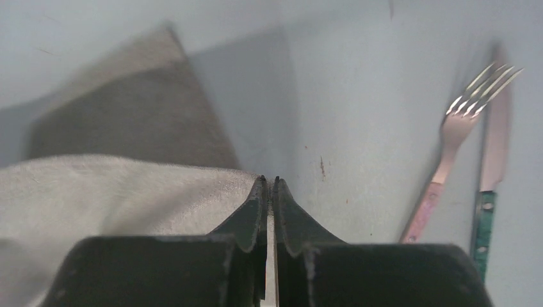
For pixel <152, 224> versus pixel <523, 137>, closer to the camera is pixel <523, 137>.
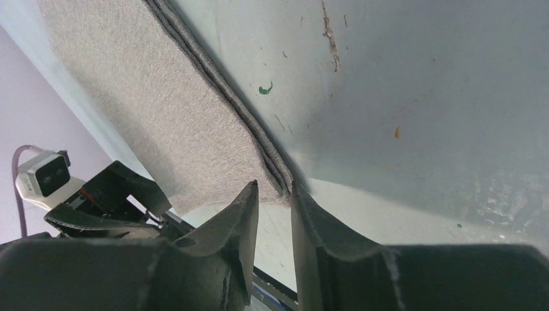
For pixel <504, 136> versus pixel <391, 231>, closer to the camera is pixel <504, 136>.
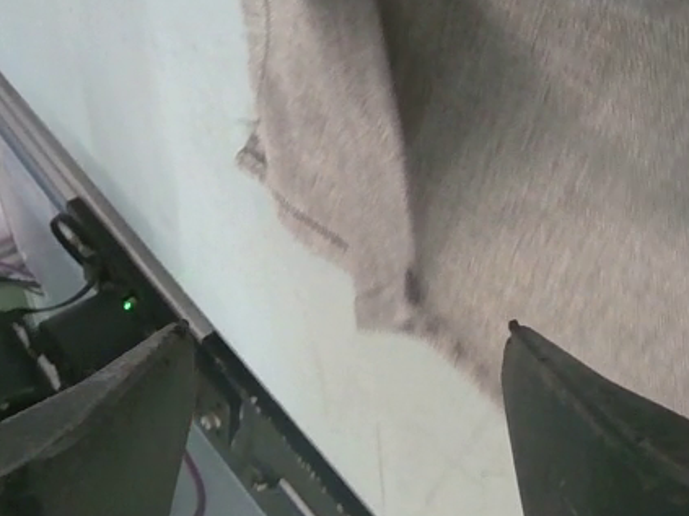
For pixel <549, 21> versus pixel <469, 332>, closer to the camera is pixel <549, 21>.
